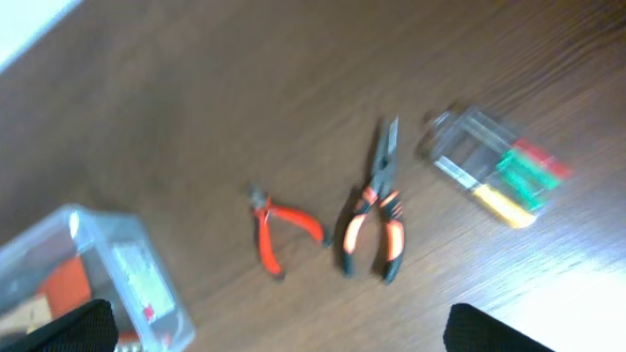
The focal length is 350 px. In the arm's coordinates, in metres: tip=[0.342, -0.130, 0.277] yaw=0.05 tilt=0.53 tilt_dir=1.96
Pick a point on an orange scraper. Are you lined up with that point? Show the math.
Orange scraper: at (64, 292)
Where the gripper would land: (332, 241)
Gap right in the image ≈ -0.329 m
Gap up in the image ≈ -0.068 m
Image right, in the arm's axes = (cos(yaw), sin(yaw)) = (cos(0.05), sin(0.05)) = (0.999, 0.050)
Image up, in the arm's axes = (-sin(yaw), cos(yaw)) = (-0.050, 0.999)
Move = gap right × image right + gap up × image up = -0.329 × (0.999, 0.050) + (-0.068) × (-0.050, 0.999) = (-0.325, -0.084) m
New position = tip + move = (0.342, -0.130) + (-0.325, -0.084) = (0.017, -0.214) m
Length of the move = √((-0.325)² + (-0.084)²) = 0.336 m
Lined up (within 0.02 m)? 0.336 ≥ 0.02, so no
